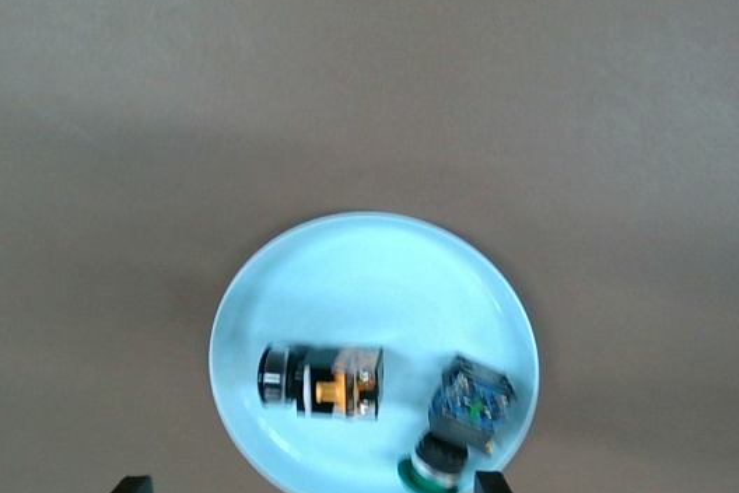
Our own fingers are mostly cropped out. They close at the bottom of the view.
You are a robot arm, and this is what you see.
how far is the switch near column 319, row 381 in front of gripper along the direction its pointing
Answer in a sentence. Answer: Moving straight along its axis, the tool tip reaches the level of the switch near column 319, row 381 after 12.7 cm.
